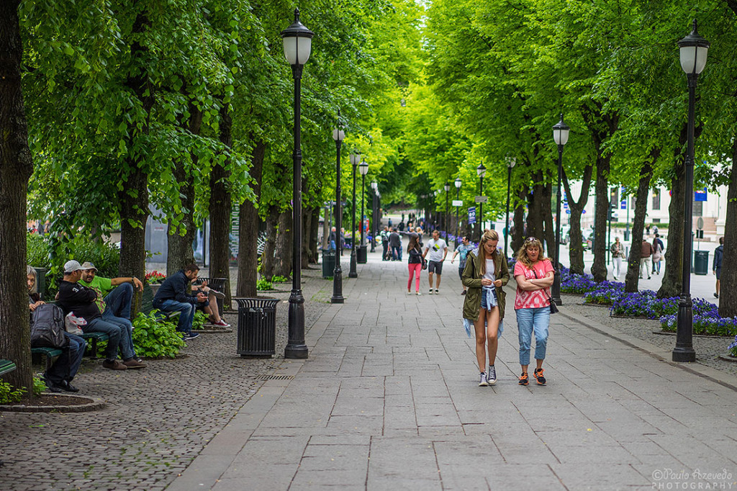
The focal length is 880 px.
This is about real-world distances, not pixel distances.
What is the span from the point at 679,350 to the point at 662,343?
2.37 metres

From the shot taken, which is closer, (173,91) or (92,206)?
(92,206)

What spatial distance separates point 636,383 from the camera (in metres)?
10.6

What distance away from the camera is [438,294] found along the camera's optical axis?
26.0 meters

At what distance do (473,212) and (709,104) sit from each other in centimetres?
2794

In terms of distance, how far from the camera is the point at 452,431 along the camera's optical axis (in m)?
7.76

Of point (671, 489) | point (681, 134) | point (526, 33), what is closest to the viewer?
point (671, 489)

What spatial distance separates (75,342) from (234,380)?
2072 mm

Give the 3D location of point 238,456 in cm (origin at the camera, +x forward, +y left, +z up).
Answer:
(688, 101, -165)

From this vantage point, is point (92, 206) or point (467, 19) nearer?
point (92, 206)

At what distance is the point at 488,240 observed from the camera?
10344mm

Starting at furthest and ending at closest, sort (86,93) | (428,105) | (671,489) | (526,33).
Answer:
(428,105) > (526,33) > (86,93) > (671,489)

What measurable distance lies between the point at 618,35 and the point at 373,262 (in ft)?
98.2

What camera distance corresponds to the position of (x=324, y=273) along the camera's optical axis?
1286 inches

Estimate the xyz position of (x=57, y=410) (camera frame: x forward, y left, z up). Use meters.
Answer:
(8.36, 2.95, -1.56)

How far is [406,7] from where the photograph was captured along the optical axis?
124 ft

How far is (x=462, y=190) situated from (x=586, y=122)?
2969 cm

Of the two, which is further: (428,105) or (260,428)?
(428,105)

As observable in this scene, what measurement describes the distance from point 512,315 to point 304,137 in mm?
6382

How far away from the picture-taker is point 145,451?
23.1 ft

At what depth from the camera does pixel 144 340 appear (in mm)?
12445

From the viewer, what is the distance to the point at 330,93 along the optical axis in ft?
65.2

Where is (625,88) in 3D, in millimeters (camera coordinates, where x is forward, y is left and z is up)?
(17453, -5087, 3109)
